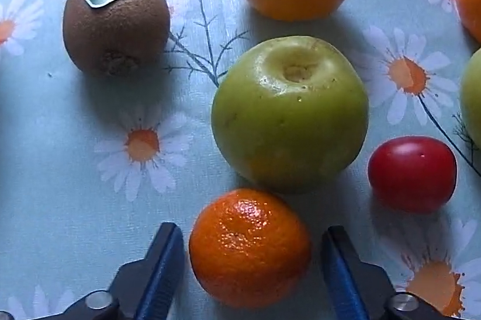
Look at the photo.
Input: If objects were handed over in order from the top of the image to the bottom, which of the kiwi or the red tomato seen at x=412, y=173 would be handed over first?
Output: the kiwi
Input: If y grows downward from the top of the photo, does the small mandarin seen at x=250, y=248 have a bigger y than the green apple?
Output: yes
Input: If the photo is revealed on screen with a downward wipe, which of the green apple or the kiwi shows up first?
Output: the kiwi
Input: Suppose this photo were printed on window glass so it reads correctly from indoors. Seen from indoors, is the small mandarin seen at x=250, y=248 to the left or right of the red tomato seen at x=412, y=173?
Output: left
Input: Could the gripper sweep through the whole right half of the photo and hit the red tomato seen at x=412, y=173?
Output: yes
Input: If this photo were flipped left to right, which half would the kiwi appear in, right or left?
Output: right
